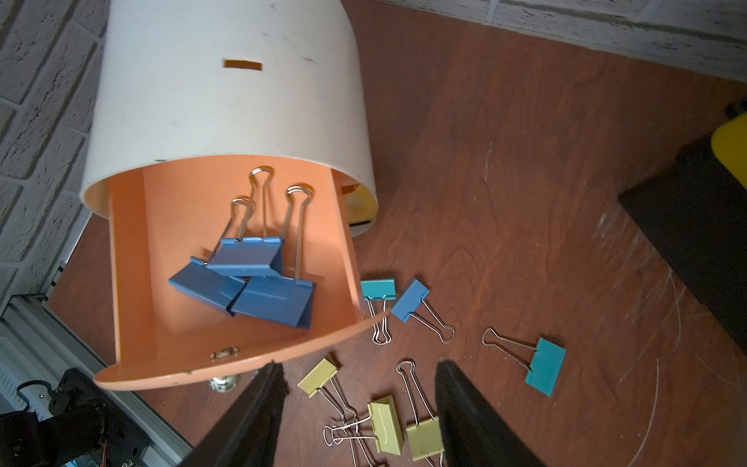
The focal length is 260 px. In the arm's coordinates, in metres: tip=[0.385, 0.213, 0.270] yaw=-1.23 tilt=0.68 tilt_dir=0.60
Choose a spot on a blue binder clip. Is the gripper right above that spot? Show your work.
Blue binder clip: pixel (416, 292)
Where the gripper would land: (401, 311)
Offset right in the image: about 0.019 m
Offset up in the image: about 0.022 m
Image right, in the arm's axes = (cos(yaw), sin(yaw)) = (cos(-1.23), sin(-1.23)) = (0.334, -0.942)
Image up, in the arm's axes = (-sin(yaw), cos(yaw)) = (0.942, 0.334)
Move = offset right * image right + offset up * image up = 0.019 * (0.334, -0.942) + 0.022 * (0.942, 0.334) = (0.027, -0.011) m
Target = tip + move = (0.385, 0.213) + (0.027, -0.011) = (0.412, 0.202) m
Distance to move = sqrt(0.027^2 + (-0.011)^2) = 0.029 m
Lined up (within 0.02 m)? 0.029 >= 0.02, so no
